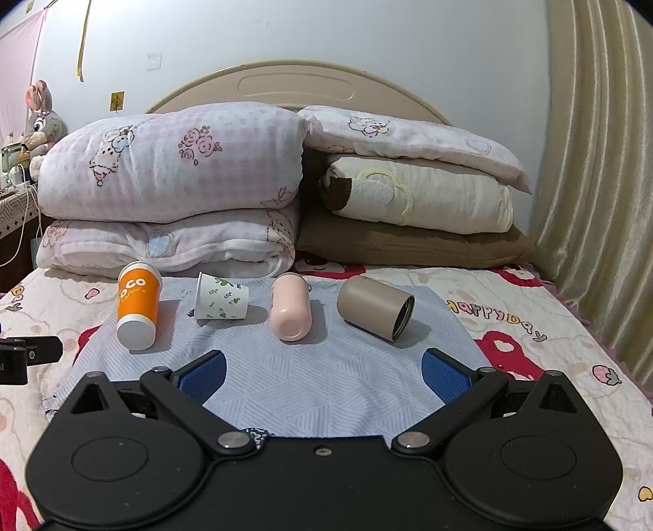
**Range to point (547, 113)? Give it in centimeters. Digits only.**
89.6

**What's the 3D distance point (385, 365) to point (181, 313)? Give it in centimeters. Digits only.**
32.5

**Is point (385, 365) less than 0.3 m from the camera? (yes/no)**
no

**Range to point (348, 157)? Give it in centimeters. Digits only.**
61.7

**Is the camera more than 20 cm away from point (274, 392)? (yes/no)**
yes

